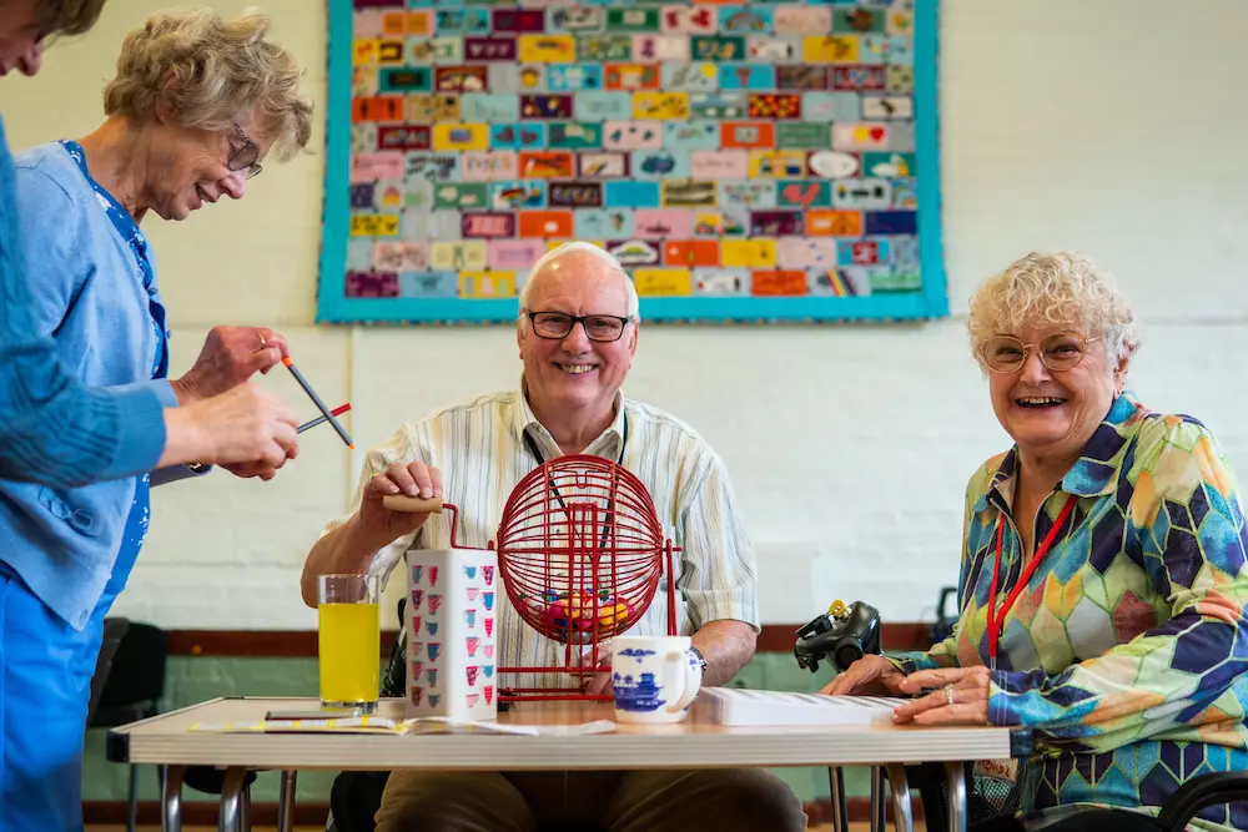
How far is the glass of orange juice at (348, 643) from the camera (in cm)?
157.6
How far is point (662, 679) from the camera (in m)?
1.50
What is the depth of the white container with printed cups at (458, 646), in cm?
151.1
